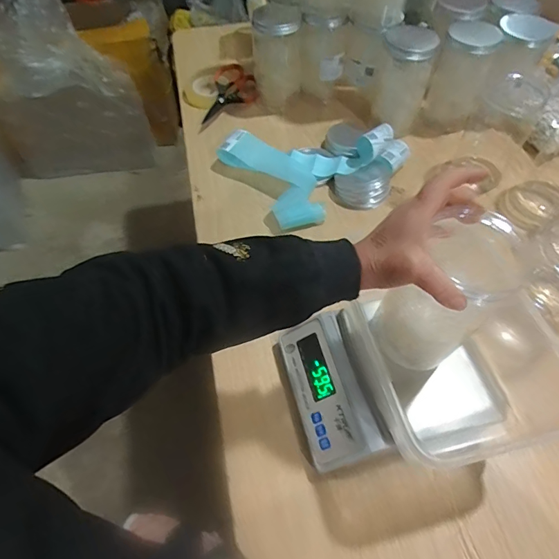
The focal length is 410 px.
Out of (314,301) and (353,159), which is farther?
(353,159)

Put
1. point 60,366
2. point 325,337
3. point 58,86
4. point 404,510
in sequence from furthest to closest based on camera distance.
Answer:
point 58,86 > point 325,337 > point 404,510 > point 60,366

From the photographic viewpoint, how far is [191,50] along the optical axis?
102.5cm

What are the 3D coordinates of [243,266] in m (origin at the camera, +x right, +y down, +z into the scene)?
(-0.030, -0.011, 0.347)

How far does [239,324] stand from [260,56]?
2.210ft

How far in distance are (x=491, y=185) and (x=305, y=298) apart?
59.5cm

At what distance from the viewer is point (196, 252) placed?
341 millimetres

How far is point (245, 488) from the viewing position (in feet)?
1.691

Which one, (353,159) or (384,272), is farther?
(353,159)

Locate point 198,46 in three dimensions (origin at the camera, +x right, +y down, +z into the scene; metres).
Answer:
(-0.202, -0.585, 1.038)

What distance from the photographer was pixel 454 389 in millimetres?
521

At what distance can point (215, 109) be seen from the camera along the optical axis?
91.3cm

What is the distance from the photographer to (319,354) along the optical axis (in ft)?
1.851

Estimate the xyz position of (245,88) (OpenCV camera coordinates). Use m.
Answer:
(-0.077, -0.437, 0.950)

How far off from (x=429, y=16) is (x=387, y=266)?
922 mm

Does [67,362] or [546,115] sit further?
[546,115]

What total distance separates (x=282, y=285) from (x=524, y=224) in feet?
1.967

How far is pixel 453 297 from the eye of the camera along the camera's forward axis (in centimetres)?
34.2

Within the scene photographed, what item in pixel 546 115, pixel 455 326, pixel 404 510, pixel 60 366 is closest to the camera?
pixel 60 366

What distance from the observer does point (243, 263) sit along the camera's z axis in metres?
0.347

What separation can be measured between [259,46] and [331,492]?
80.0cm

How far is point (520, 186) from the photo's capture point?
78.4cm

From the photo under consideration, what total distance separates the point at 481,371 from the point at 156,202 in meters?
1.647
